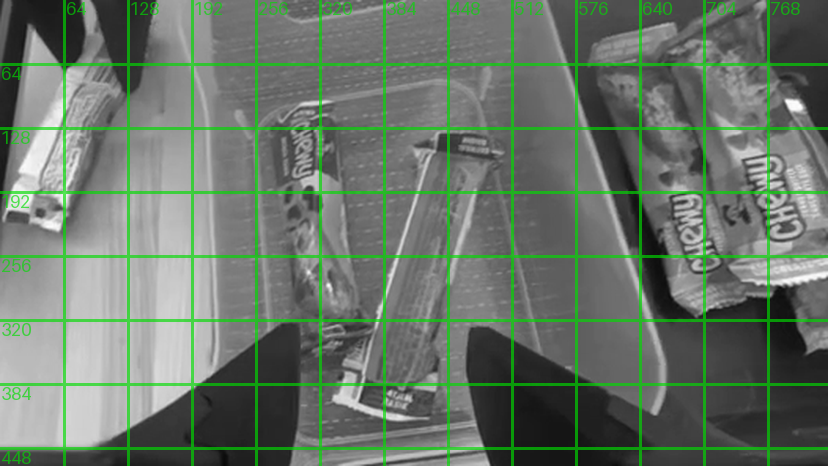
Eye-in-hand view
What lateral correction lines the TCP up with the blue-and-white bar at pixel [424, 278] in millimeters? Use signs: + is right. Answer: 23
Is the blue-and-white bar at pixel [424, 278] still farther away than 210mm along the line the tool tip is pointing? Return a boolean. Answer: False
